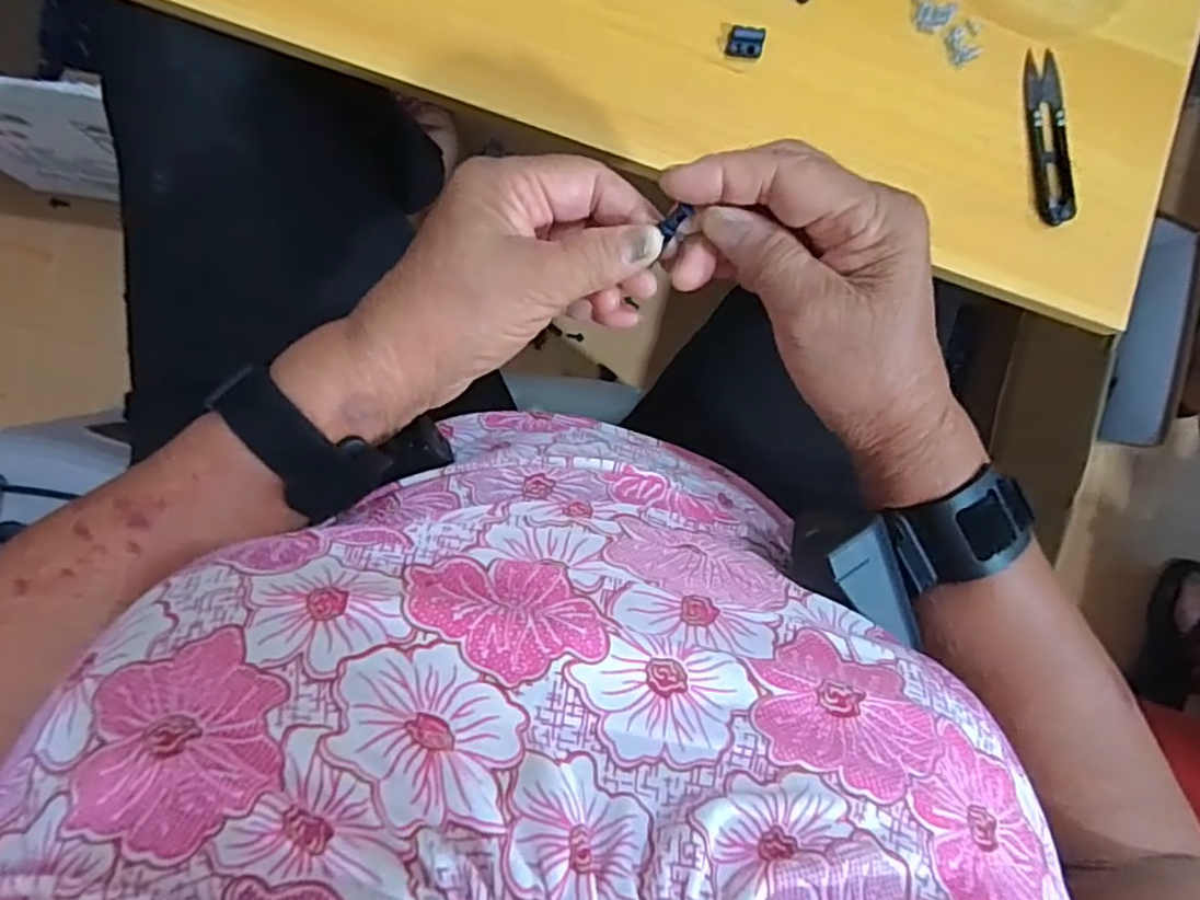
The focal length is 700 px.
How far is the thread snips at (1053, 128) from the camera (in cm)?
40.8
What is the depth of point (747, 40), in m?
0.384
